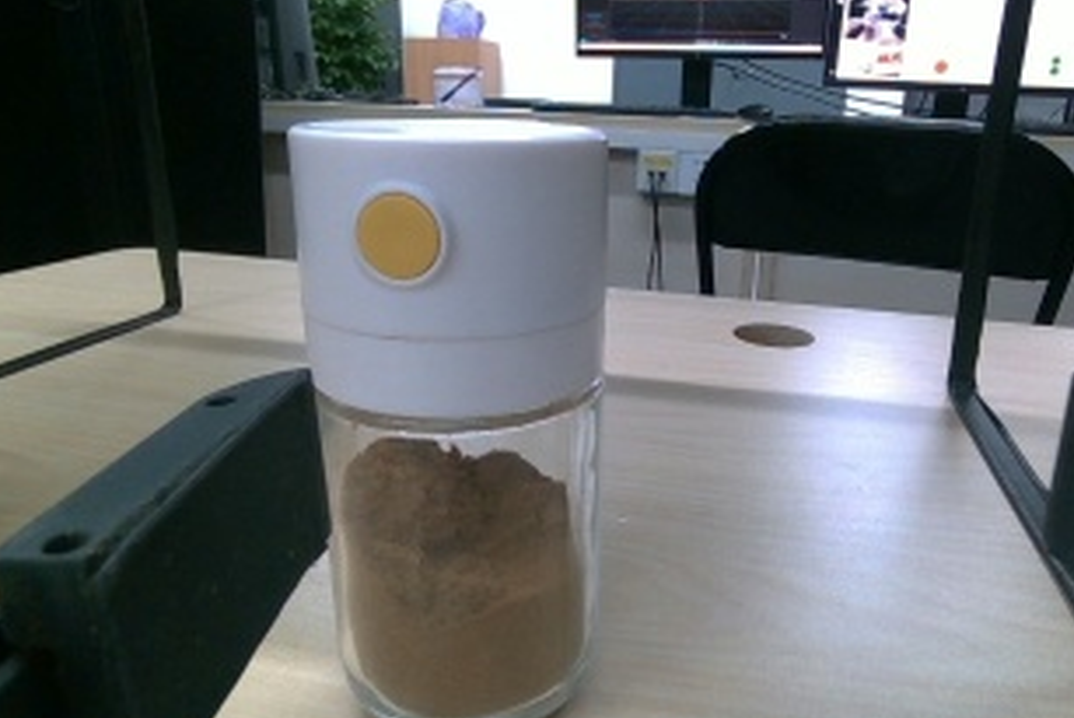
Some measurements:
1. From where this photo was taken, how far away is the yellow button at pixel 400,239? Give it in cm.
Approx. 12.3 centimeters
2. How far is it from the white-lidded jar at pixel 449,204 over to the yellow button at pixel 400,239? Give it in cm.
Approx. 1.0 centimeters
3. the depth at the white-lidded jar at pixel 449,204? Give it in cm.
Approx. 12.2 centimeters
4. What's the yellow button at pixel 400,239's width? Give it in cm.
Approx. 1.4 centimeters
